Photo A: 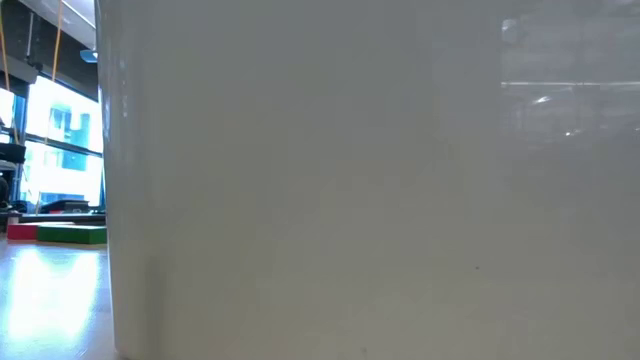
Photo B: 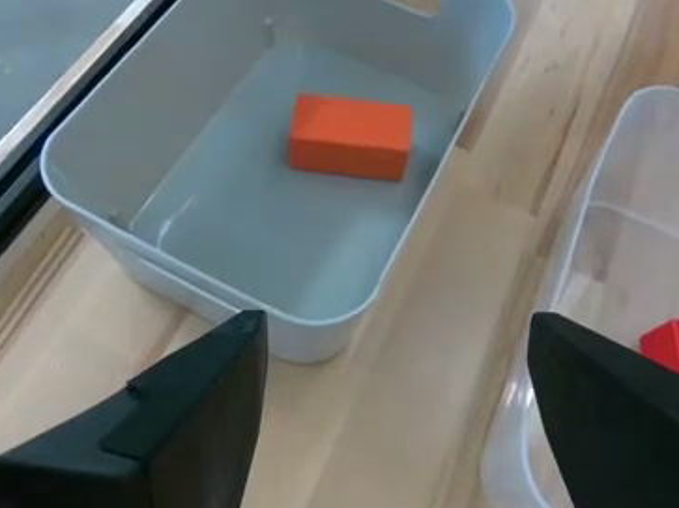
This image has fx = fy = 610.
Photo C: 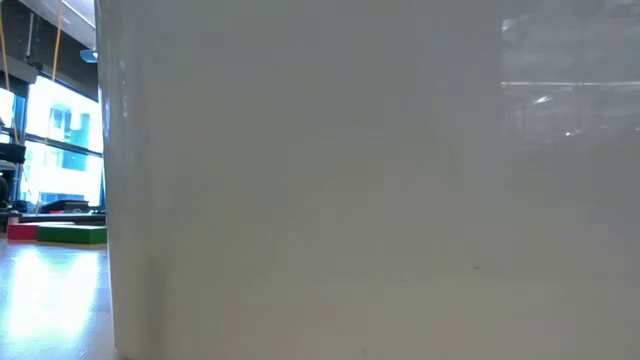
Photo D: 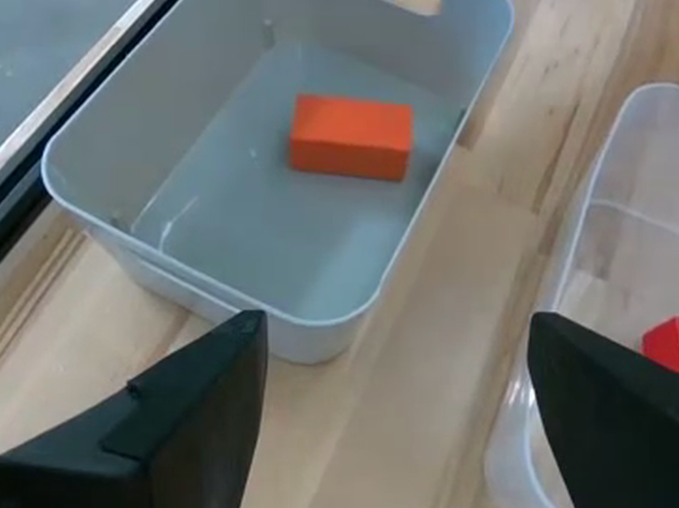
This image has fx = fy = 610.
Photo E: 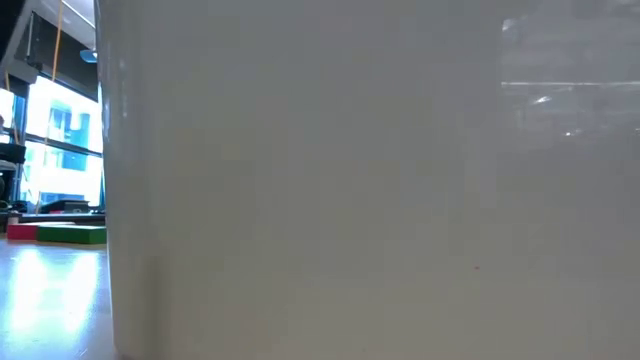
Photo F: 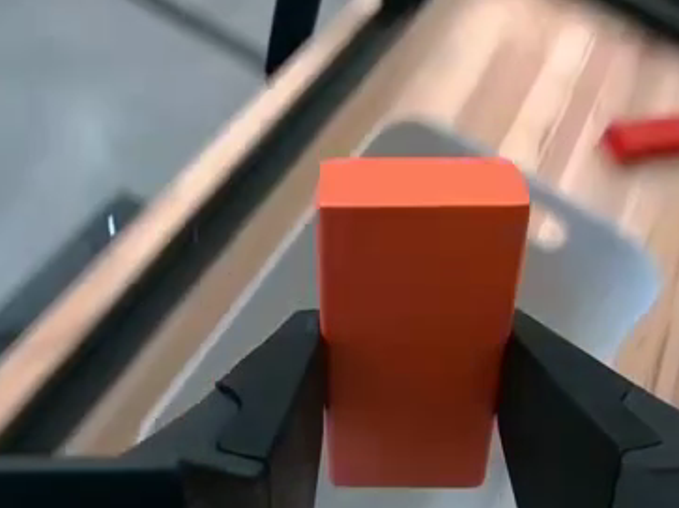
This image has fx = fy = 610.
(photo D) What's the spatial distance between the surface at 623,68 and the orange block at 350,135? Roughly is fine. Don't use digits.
twenty centimetres
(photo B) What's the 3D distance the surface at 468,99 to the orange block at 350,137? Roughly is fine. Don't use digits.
nine centimetres
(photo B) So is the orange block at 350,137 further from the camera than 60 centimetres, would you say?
no
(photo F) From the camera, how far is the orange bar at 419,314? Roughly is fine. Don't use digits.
nine centimetres
